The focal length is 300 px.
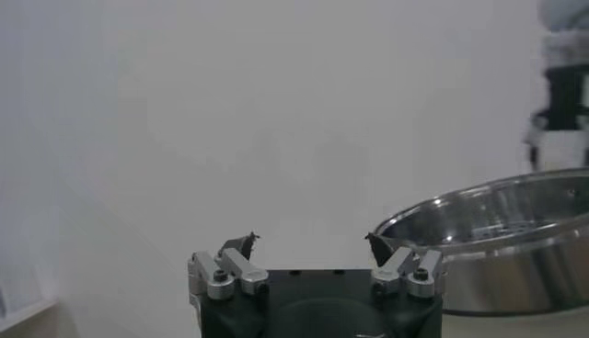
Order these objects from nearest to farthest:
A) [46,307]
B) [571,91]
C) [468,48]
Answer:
[571,91] → [46,307] → [468,48]

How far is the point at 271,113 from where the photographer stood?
2.322 ft

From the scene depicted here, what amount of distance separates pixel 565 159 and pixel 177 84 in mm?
1001

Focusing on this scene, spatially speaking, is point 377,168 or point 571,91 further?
point 377,168

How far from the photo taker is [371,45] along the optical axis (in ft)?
2.406

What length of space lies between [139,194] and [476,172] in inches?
32.06

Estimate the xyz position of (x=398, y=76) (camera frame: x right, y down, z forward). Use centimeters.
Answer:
(25.3, -23.0, 74.2)

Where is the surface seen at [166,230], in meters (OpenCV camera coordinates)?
(-0.296, 0.136, 0.686)

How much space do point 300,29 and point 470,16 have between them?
1.457 ft

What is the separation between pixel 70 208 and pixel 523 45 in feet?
3.887

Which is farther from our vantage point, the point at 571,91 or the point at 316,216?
the point at 316,216

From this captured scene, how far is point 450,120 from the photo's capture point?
2.483 feet

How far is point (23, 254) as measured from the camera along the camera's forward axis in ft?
2.164

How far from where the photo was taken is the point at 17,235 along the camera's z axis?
657 millimetres

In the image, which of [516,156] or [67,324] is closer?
[67,324]

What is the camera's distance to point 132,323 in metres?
0.684

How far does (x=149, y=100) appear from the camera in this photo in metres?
0.676

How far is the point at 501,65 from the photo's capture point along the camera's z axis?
779 mm

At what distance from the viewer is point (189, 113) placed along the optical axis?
0.687 m

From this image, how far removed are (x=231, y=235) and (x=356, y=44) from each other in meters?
0.544

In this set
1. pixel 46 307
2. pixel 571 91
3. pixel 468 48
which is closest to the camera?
pixel 571 91

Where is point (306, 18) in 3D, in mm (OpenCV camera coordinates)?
(24, -359, 715)

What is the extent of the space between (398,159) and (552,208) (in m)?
0.337
